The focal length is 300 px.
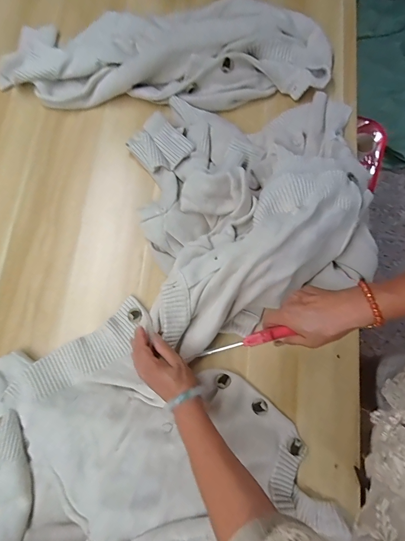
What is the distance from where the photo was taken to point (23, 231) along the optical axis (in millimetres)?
589

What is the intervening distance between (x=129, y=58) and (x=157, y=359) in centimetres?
60.3

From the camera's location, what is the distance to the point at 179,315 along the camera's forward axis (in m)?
0.51

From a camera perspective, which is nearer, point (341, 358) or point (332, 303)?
point (332, 303)

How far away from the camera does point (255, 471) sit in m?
0.48

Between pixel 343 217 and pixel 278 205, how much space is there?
0.366 feet

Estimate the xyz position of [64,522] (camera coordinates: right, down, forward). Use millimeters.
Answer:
(-217, 396, 469)

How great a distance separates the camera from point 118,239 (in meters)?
0.60

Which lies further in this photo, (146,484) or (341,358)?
(341,358)

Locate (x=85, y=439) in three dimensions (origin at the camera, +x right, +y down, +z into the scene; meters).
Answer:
(-0.186, 0.267, 0.473)

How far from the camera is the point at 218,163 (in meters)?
0.62

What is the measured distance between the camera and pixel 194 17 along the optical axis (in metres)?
0.64

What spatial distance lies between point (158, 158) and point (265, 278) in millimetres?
323

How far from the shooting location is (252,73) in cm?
63.2

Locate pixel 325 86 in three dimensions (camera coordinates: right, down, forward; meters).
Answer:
(0.260, -0.389, 0.641)

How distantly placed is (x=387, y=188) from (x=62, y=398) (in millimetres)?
1516

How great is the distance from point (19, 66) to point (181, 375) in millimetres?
718

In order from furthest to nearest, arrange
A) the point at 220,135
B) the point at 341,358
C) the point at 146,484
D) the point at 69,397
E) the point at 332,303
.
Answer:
1. the point at 220,135
2. the point at 341,358
3. the point at 69,397
4. the point at 146,484
5. the point at 332,303

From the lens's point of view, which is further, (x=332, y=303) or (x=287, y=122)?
(x=287, y=122)

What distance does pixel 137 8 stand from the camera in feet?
2.42

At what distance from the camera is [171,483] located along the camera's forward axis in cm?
45.1

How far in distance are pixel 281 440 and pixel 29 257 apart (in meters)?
0.57

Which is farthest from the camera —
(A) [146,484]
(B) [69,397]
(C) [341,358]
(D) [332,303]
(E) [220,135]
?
(E) [220,135]
